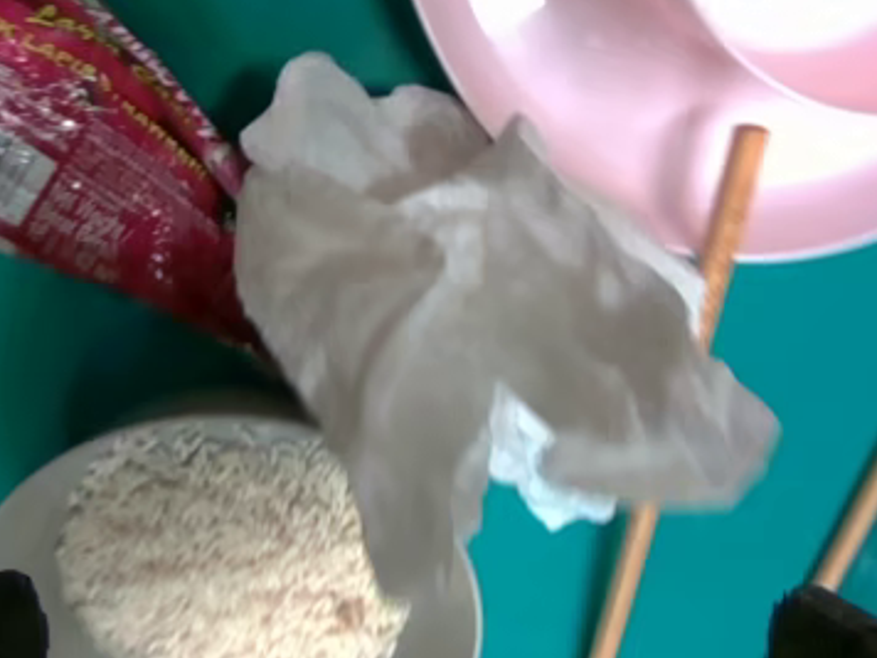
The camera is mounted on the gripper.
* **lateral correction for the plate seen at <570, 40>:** right
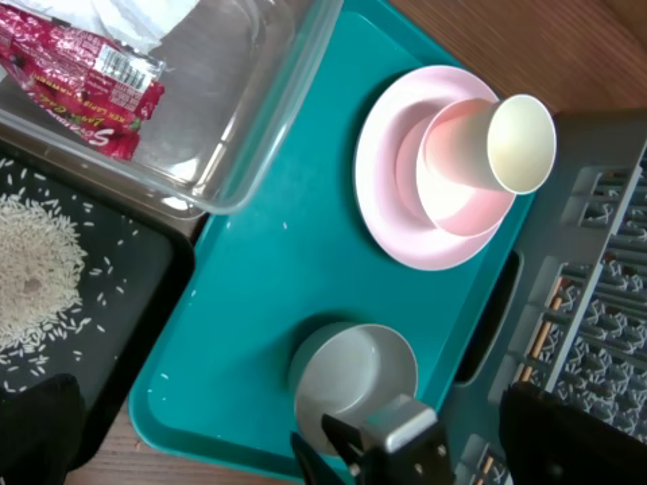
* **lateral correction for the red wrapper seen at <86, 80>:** left
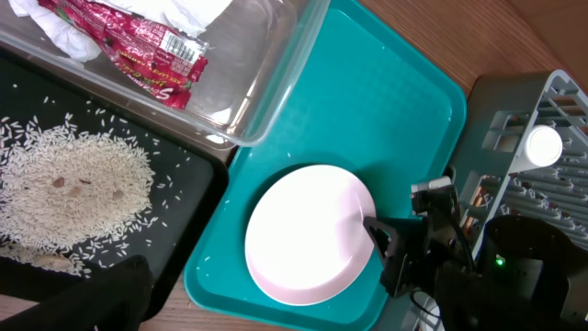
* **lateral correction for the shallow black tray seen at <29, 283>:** left
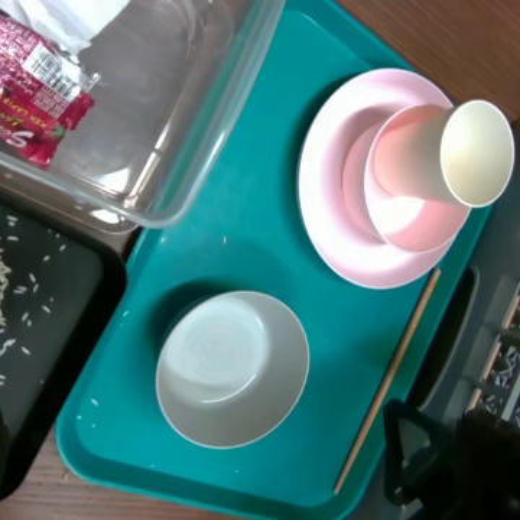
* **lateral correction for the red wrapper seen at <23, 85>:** left
